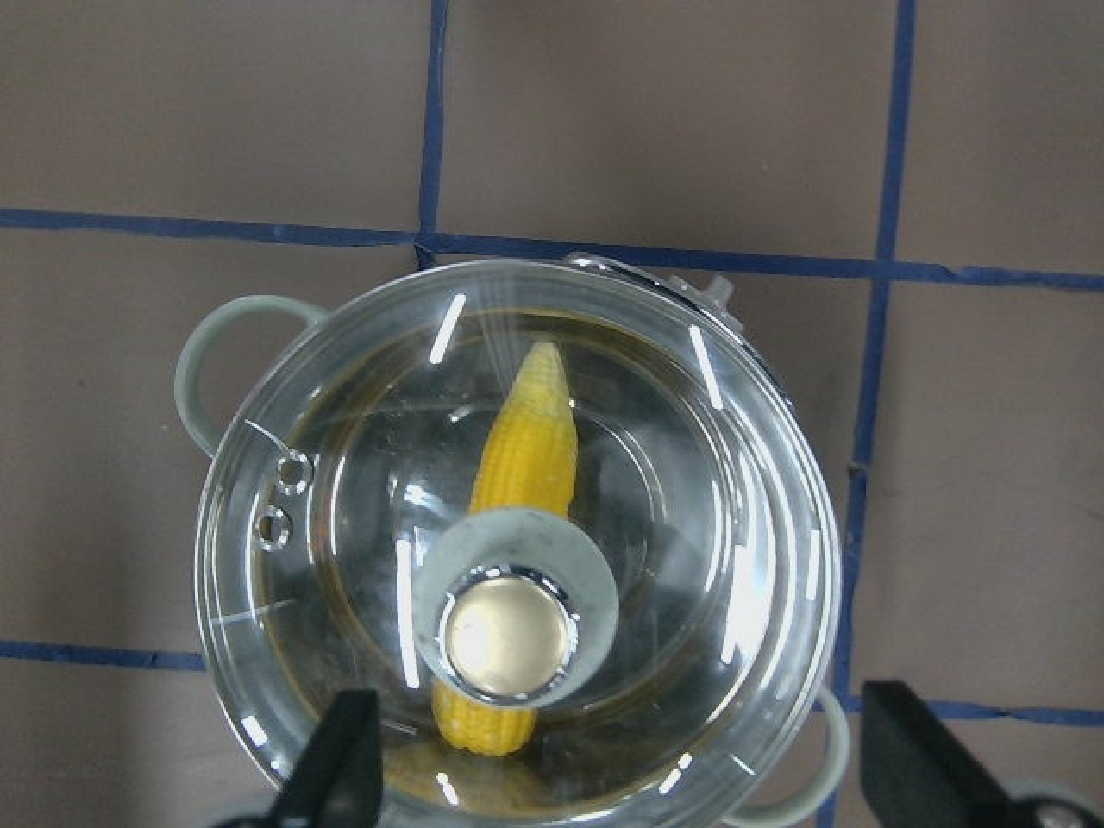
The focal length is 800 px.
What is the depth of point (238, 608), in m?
0.313
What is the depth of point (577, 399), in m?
0.389
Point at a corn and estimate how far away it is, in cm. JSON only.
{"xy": [530, 452], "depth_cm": 34.4}
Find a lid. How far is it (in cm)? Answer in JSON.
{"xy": [604, 423], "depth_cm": 39.4}
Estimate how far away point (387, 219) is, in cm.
42.4
